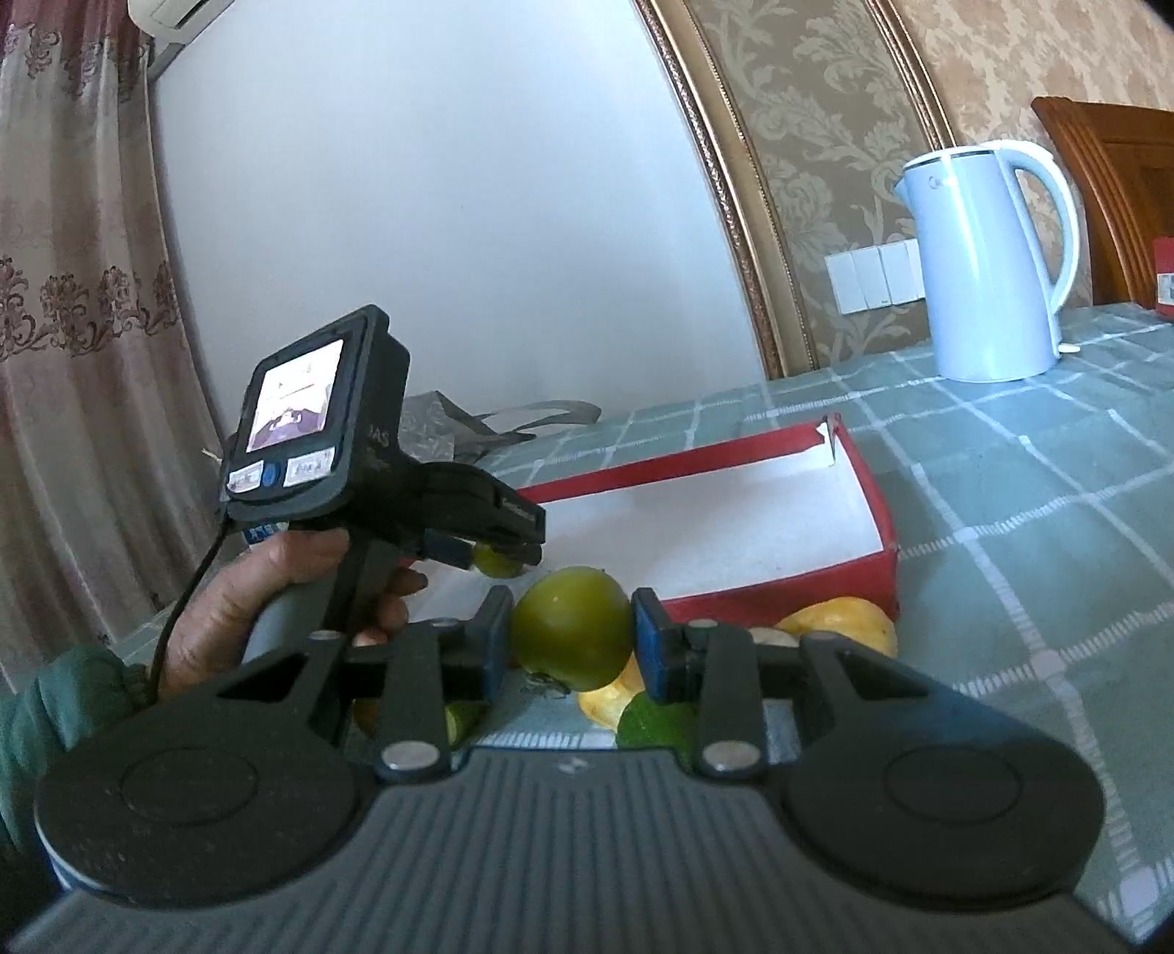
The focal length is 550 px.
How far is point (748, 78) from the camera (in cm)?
62.5
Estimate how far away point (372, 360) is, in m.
0.207
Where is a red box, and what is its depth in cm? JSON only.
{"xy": [748, 531], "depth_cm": 31.7}
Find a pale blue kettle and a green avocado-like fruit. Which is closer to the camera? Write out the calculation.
Pale blue kettle: at (992, 296), depth ≈ 38.6 cm
Green avocado-like fruit: at (572, 630), depth ≈ 12.2 cm
Compare the depths: 12.2 < 38.6
Closer: green avocado-like fruit
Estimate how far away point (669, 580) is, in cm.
29.6
